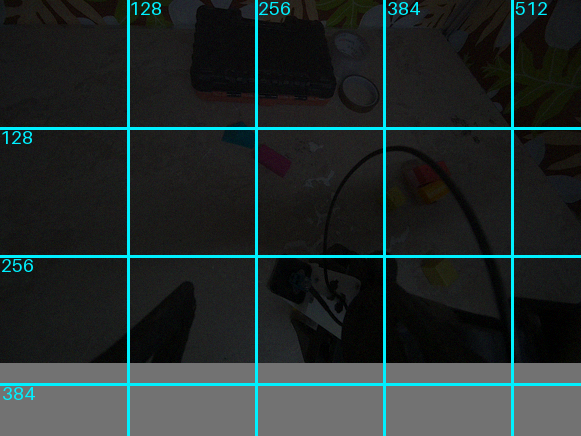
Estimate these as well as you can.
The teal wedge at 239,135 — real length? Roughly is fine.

Best guess, 0.06 meters.

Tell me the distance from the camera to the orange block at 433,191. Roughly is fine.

About 0.37 meters.

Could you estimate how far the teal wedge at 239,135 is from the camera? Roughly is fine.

0.35 meters from the camera.

